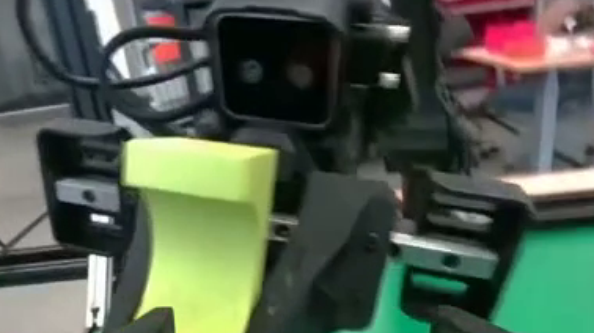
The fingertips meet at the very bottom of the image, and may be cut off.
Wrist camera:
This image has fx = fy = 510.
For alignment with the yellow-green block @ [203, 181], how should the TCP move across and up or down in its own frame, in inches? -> The gripper should go 0.8 in to the left and 1.1 in up.
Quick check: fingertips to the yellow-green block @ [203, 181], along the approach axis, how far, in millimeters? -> Approximately 12 mm.
